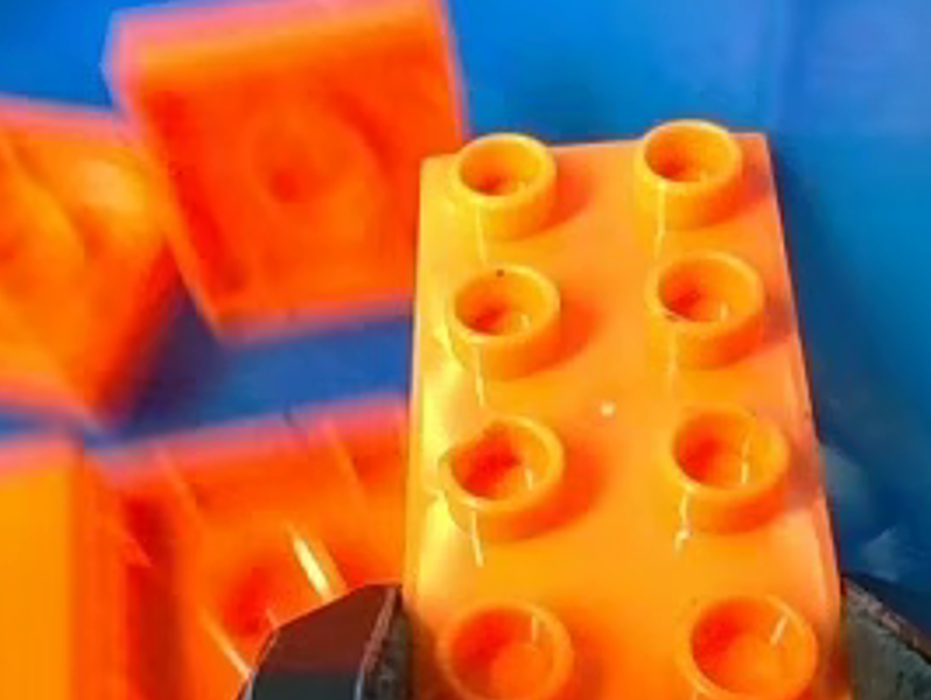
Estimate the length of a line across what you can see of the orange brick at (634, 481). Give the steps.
True span ≈ 2.9 cm
Opposite edges: (411, 495), (817, 471)
Span in the image = √((817 − 411)² + (495 − 471)²) = 407 px
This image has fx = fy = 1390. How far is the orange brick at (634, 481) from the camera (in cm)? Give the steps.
Distance from the camera = focal length × true span / span in the image = 1390 × 2.9 / 407 = 9.9 cm
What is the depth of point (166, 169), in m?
0.14
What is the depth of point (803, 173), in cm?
11.7
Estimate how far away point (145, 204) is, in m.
0.15
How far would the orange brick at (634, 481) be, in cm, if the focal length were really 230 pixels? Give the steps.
Distance from the camera = focal length × true span / span in the image = 230 × 2.9 / 407 = 1.6 cm
